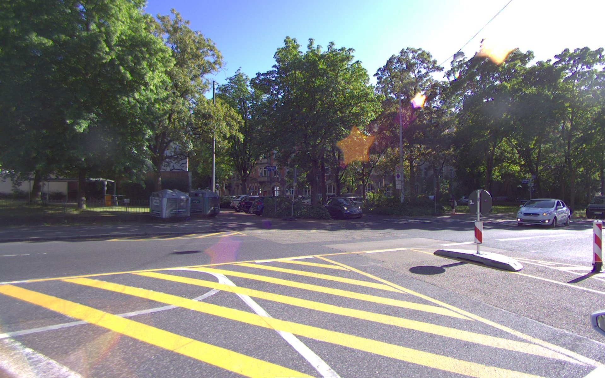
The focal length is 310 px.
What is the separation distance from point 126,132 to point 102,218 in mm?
4386

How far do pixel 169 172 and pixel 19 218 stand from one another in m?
22.4

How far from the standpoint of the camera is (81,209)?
1700 centimetres

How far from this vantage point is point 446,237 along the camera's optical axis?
34.6 feet

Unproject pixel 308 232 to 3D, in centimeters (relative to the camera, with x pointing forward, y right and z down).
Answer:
(1221, 16, 157)

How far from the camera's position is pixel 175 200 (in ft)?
52.7

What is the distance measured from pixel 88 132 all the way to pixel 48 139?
1.72m

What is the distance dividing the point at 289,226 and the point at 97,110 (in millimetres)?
11195

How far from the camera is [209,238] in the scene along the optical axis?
10529 millimetres

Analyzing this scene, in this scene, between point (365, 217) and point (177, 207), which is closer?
point (177, 207)

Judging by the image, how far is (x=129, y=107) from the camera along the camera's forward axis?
16.1 metres

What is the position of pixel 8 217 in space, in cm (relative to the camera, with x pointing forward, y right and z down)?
(1352, -1293, 108)

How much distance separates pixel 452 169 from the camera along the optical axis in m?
57.6

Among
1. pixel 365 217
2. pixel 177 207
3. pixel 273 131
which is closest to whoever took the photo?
pixel 177 207

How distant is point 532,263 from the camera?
6.79m

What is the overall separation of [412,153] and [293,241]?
22449mm

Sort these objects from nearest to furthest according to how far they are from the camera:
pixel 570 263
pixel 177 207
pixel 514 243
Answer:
pixel 570 263 < pixel 514 243 < pixel 177 207

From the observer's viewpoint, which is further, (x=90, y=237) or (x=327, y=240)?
(x=90, y=237)

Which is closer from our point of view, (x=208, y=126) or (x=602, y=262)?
(x=602, y=262)

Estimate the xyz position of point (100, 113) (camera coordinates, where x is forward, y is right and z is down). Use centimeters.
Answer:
(1576, -1040, -381)

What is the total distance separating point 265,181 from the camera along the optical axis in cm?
6250

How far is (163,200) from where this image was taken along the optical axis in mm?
15562

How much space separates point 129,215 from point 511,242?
652 inches
